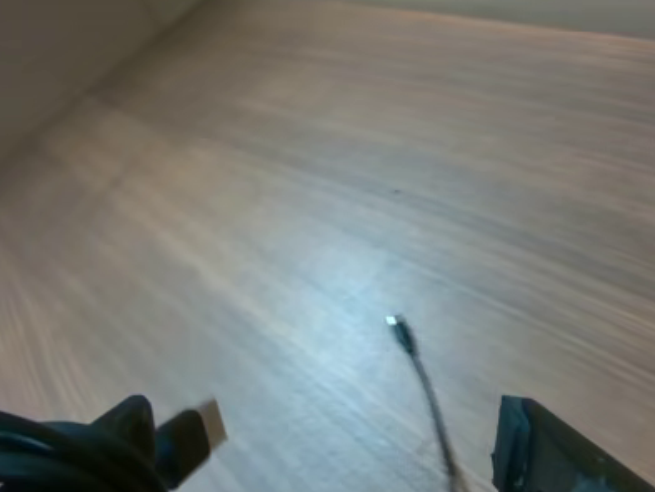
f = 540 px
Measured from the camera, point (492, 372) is 321 mm away.
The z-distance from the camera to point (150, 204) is 561 mm.
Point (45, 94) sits 760 mm from the camera.
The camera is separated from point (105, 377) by 437 mm.
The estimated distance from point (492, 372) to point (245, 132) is 371 mm.
